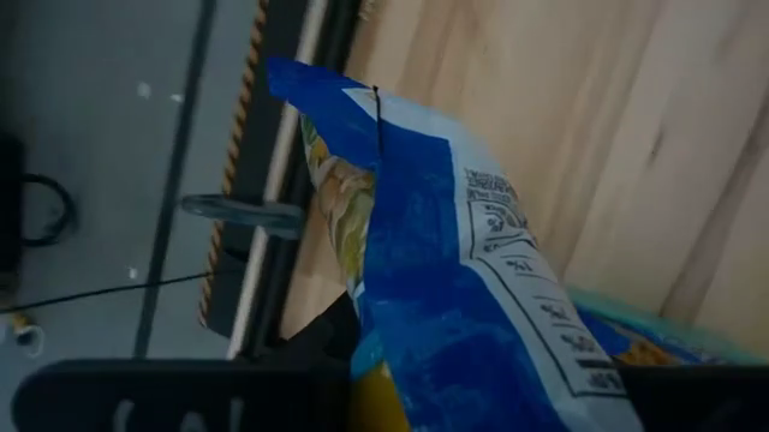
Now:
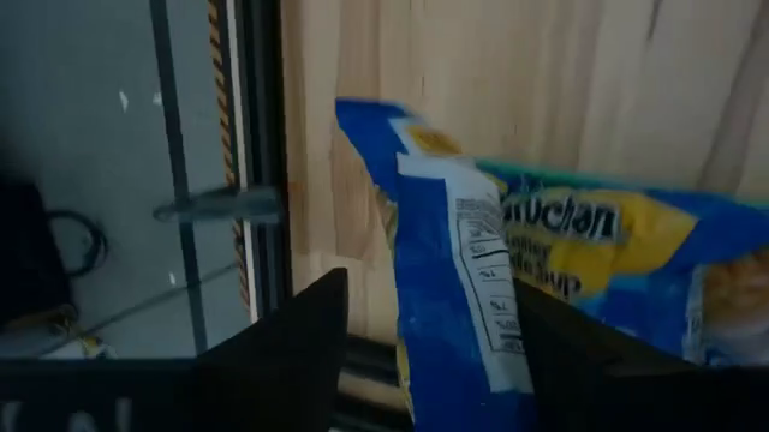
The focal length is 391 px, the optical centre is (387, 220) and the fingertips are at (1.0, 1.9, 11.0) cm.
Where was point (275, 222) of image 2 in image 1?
[291, 238]
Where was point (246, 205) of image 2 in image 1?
[277, 216]
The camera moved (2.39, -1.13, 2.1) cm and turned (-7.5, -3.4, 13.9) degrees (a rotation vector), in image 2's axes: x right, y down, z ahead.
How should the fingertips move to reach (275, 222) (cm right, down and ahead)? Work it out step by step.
Match in image 1: (291, 238)
Lens distortion: small
Without the rotation = (291, 238) rotated by (7.5, 3.4, -13.9) degrees = (316, 207)
Parallax in x = 316 − 275 = 41 px
Pixels from centre = 316 − 387 = -71 px
Depth = (focal length × move right − pixels from centre × move ahead) ÷ parallax = (391 × 2.39 − (-71) × 2.1) ÷ 41 = (934.49 − (-149.1)) ÷ 41 = 1083.59 ÷ 41 = 26.4 cm
Right of the camera = (x − centre x) × depth ÷ focal length = (275 − 387) × 26.4 ÷ 391 = -7.6 cm
Down from the camera = (y − centre y) × depth ÷ focal length = (222 − 220) × 26.4 ÷ 391 = 0.1 cm
Offset = (right, down, depth) − fingertips = (-7.6, 0.1, 26.4) − (1.0, 1.9, 11.0) = (-8.6, -1.8, 15.4) cm
Between the fingers? no
